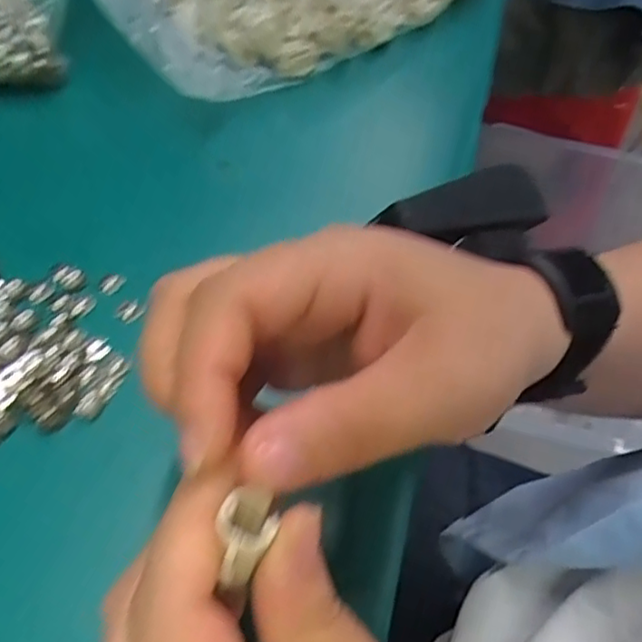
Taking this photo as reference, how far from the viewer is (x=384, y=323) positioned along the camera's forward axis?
0.160m

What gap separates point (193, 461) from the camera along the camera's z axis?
5.28 inches

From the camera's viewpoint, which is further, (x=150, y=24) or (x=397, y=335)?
(x=150, y=24)

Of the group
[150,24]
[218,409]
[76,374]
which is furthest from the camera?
[150,24]

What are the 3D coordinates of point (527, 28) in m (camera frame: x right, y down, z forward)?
(0.256, -0.362, 0.753)

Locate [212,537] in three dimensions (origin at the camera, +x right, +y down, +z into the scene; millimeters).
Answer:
(-23, 47, 131)

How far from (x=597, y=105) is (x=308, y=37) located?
76.5 cm

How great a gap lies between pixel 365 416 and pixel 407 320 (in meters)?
0.030

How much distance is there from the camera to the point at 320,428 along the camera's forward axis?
0.478 feet

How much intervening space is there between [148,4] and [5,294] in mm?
178

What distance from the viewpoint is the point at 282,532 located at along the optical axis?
140 mm

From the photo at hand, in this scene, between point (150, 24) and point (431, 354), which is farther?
point (150, 24)

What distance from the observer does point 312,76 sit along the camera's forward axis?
360 millimetres

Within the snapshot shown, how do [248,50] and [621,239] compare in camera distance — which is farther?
[621,239]

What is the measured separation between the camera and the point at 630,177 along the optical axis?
37.75 inches

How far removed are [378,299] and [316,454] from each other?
43 mm

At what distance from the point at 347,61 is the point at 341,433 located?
0.291 m

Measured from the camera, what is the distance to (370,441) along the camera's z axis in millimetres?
148

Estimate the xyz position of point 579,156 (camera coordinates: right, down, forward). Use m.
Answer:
(0.382, -0.243, 0.896)

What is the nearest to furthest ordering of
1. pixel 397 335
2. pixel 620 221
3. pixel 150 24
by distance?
pixel 397 335, pixel 150 24, pixel 620 221

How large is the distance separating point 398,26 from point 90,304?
25.9 centimetres

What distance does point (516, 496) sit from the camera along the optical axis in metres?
0.366

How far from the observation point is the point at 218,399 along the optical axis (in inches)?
5.38
